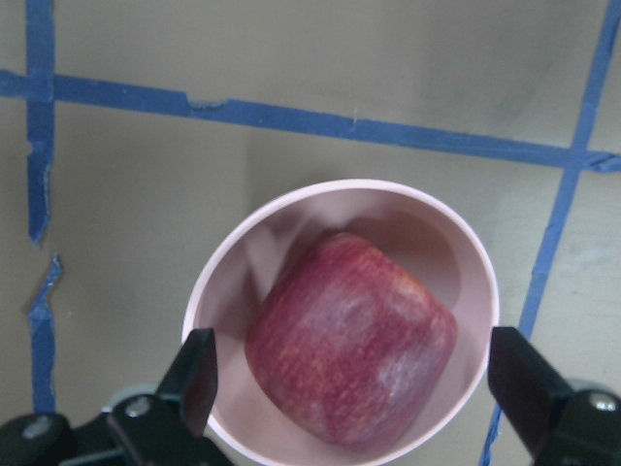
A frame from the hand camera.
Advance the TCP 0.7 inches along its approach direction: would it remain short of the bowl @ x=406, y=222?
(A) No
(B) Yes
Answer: B
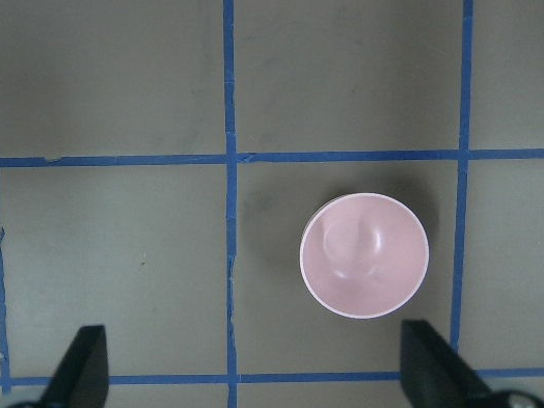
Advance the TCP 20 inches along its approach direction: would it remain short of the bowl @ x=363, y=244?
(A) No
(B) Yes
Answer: A
